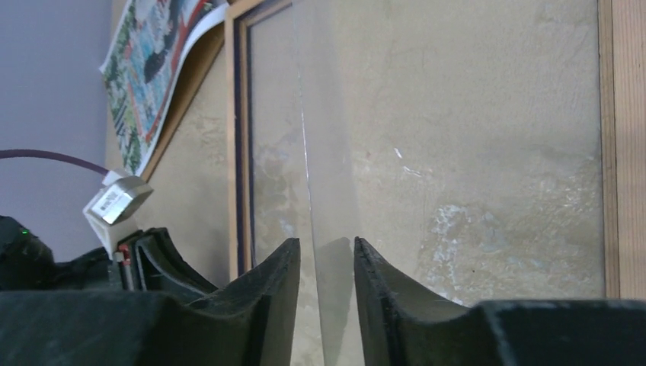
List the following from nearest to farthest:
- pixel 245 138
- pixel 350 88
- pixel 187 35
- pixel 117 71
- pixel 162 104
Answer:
pixel 350 88 < pixel 245 138 < pixel 187 35 < pixel 162 104 < pixel 117 71

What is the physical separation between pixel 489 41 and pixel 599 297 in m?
0.16

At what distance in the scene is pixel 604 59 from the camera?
170 millimetres

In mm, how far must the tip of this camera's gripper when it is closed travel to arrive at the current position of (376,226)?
119

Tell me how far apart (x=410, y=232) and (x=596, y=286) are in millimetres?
109

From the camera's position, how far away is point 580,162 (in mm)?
177

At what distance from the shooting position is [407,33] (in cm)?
24.2

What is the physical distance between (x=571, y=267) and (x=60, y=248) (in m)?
0.84

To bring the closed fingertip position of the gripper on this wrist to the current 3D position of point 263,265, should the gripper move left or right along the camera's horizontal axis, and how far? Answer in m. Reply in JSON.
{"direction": "left", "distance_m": 0.019}

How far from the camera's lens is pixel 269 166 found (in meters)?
0.34

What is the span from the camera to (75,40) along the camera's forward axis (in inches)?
24.90

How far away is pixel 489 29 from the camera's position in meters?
0.21

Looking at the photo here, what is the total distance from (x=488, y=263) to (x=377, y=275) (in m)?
0.14

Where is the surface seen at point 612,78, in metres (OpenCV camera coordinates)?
(0.146, -0.056, 0.169)

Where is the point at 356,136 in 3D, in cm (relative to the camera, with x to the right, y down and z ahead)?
(2.3, -4.2, 27.2)

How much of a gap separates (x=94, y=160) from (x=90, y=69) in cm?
18.4

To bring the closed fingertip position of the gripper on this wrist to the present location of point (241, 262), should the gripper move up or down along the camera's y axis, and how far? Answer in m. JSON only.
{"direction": "down", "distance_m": 0.056}

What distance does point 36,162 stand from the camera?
24.18 inches

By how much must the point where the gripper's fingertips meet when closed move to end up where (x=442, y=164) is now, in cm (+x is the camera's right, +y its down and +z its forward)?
(8.0, -4.2, 7.8)

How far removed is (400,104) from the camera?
246mm

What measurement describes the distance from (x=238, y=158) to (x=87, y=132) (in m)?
0.50

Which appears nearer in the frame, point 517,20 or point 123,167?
point 517,20

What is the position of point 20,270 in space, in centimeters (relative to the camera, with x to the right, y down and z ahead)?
(-26.1, 7.0, 27.7)

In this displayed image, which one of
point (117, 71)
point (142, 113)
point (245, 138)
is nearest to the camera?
point (245, 138)

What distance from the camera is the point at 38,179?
24.44 inches

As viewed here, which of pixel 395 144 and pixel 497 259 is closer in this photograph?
pixel 497 259
